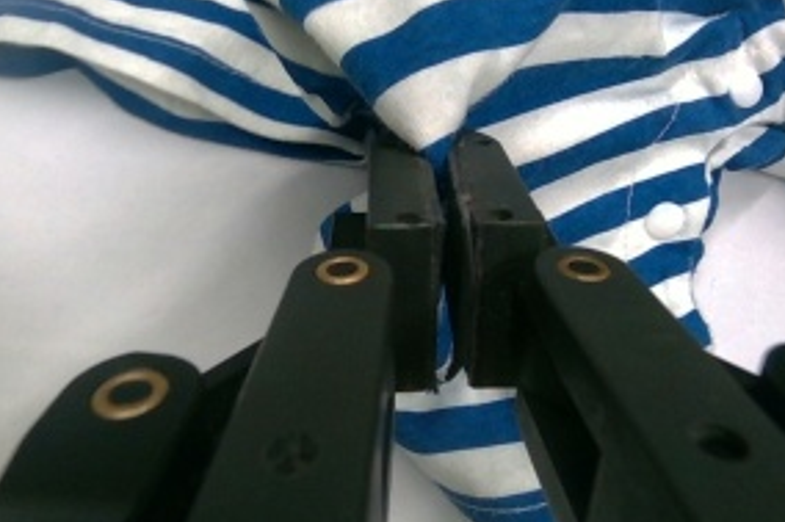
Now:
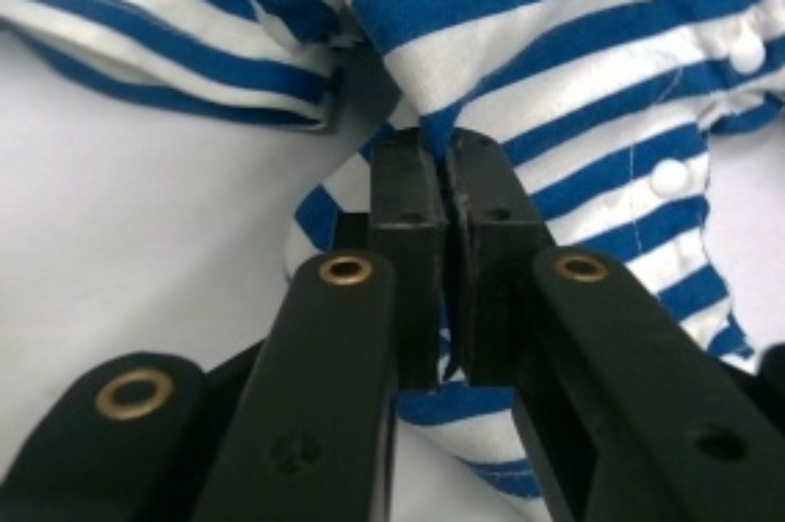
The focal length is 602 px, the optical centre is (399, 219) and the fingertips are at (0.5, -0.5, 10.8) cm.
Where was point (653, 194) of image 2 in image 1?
[648, 236]
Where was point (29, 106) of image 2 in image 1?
[92, 138]
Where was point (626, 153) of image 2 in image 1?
[624, 192]
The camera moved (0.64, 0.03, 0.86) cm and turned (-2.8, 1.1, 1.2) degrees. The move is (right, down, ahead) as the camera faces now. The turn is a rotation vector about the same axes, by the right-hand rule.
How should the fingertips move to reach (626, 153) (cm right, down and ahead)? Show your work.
Same point in image 1: (624, 192)
Lens distortion: too large to triangulate
Depth ≈ 14.3 cm
Right of the camera = (x − centre x) × depth ÷ focal length = (626 − 399) × 14.3 ÷ 602 = 5.4 cm
Down from the camera = (y − centre y) × depth ÷ focal length = (153 − 219) × 14.3 ÷ 602 = -1.6 cm
From the fingertips = (right, down, depth) − fingertips = (5.4, -1.6, 14.3) − (0.5, -0.5, 10.8) = (4.9, -1.1, 3.5) cm
Would closing now pinch that exact spot? no
